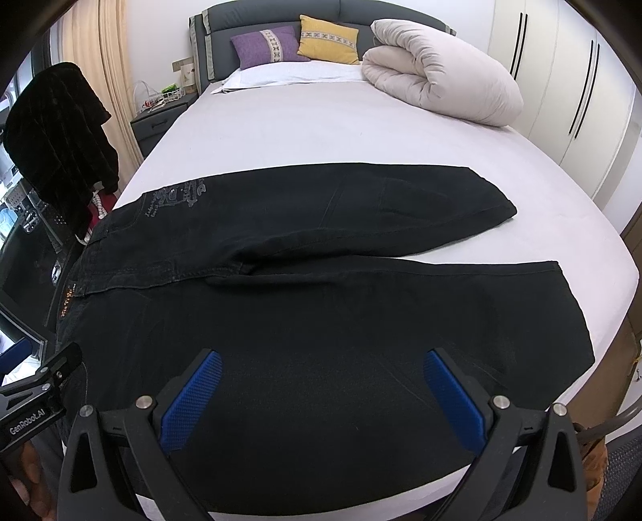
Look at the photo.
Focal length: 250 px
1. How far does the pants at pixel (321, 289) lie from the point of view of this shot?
That's 0.268 meters.
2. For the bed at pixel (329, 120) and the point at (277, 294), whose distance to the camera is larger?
The bed at pixel (329, 120) is further away.
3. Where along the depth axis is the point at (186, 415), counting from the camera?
Estimated at 0.074 meters.
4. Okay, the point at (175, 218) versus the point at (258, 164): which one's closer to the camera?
The point at (175, 218) is nearer.
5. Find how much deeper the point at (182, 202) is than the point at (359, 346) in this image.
0.118 meters behind.
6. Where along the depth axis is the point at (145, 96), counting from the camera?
1.245 meters, roughly.
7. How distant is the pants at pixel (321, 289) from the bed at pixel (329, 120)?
Estimated: 0.568 meters.
